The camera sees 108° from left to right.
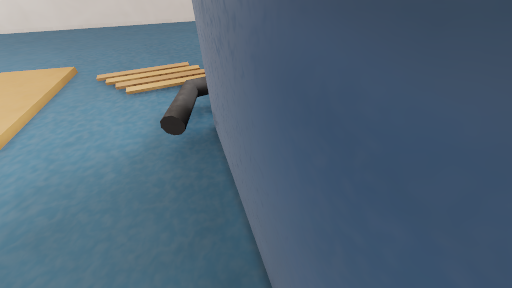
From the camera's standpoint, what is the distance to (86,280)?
0.71 m

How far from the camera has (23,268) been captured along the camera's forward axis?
735 mm

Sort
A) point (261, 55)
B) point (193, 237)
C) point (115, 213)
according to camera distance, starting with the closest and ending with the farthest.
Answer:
point (261, 55) < point (193, 237) < point (115, 213)

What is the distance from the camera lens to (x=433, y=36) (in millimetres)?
86

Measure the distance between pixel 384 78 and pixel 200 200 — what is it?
0.97m

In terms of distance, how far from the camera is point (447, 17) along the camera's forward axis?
8.0 cm

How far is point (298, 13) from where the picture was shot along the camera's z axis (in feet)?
0.56

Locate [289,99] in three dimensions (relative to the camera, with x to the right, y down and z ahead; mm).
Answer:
(41, -54, 227)

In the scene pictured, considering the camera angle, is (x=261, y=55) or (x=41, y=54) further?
(x=41, y=54)

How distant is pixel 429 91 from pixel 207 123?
1.40m

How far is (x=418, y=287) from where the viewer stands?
124 millimetres

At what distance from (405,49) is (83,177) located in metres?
1.43

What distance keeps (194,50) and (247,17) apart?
2.68 m

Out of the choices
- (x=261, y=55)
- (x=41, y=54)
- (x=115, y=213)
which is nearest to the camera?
(x=261, y=55)

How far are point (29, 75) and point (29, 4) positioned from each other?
2392 millimetres

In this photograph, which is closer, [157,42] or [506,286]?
[506,286]

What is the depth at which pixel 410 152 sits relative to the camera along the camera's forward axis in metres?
0.11

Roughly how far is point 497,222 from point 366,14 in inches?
4.81

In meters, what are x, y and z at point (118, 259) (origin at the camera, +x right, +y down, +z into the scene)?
(-0.558, 0.469, 0.760)

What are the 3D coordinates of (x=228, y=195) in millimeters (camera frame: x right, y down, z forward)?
(-143, 268, 974)

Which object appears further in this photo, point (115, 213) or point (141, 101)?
point (141, 101)

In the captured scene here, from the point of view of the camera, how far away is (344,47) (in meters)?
0.13

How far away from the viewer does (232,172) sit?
103.0cm
